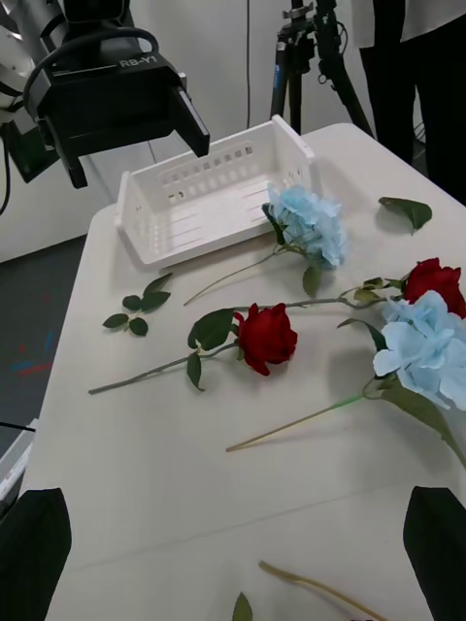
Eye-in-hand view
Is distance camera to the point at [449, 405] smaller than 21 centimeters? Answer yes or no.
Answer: no
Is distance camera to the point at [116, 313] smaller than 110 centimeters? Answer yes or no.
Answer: yes
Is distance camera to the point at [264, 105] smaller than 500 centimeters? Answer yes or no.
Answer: yes
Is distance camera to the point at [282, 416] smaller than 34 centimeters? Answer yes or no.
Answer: no
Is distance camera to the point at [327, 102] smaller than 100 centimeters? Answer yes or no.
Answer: no
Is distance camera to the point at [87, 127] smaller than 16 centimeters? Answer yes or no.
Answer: no
